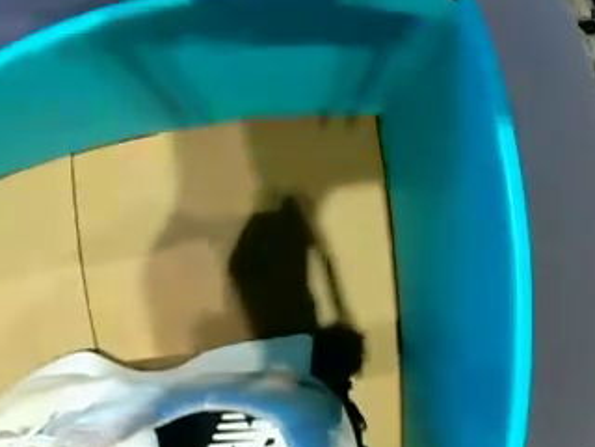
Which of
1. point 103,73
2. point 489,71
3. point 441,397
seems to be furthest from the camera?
point 441,397

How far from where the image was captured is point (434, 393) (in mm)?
195

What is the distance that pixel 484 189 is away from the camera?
0.138 m

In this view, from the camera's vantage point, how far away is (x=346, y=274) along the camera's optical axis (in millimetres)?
254

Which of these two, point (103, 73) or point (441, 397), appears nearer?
point (103, 73)

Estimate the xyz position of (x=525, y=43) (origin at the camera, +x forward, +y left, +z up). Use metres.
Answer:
(0.281, -0.195, 0.172)

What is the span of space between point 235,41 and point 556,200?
0.267m

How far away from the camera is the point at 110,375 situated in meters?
0.206

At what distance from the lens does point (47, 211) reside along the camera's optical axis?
0.245 metres

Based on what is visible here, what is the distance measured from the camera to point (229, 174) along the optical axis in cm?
25.4

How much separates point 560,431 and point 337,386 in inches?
8.87

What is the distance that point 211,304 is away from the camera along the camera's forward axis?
247 millimetres

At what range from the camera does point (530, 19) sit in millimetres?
285

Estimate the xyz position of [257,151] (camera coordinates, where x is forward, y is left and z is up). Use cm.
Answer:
(25.6, 2.6, 4.8)

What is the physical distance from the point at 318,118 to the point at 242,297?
12.9 cm

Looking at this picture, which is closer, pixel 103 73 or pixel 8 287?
pixel 103 73

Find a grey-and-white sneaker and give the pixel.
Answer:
[166,438]

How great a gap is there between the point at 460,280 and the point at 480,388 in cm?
4.9
